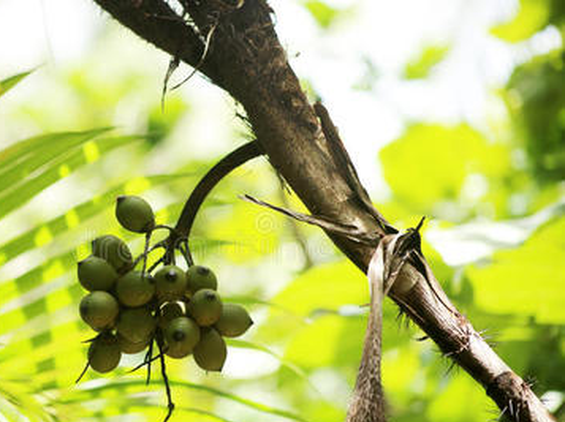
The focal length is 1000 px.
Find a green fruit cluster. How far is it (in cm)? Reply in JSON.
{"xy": [152, 302], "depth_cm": 44.6}
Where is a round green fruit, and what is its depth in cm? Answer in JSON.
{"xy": [211, 350], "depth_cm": 44.7}
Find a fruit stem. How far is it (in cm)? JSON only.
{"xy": [211, 184], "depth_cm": 43.4}
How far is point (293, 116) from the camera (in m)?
0.40
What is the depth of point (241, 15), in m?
0.41
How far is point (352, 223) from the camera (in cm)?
39.4
